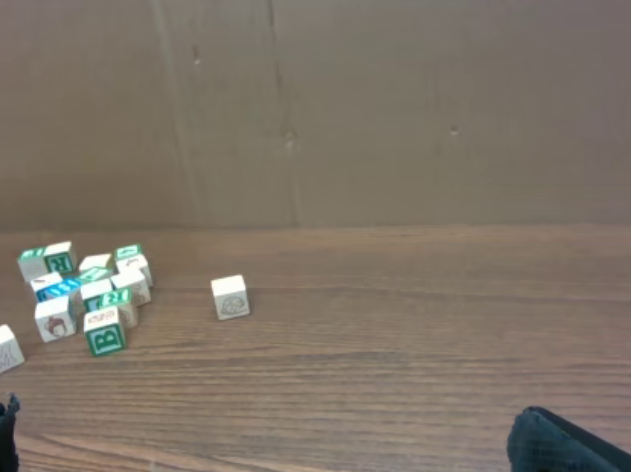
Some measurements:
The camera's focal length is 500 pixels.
the green-lettered cube at (x=101, y=322) depth estimate (meters)	0.440
the green-lettered cube at (x=101, y=322) offset left or right (meters)	left 0.156
